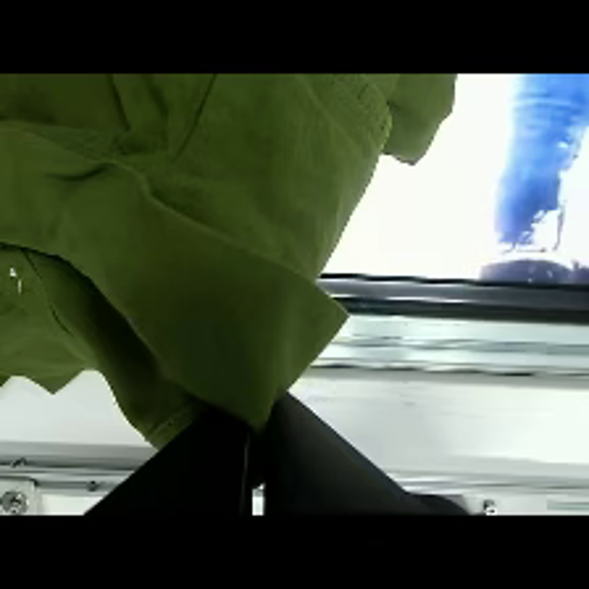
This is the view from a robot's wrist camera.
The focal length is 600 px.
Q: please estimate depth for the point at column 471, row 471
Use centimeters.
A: 44.0 cm
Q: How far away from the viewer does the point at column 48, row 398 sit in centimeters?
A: 43.0 cm
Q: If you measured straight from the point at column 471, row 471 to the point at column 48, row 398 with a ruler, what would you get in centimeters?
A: 31.0 cm
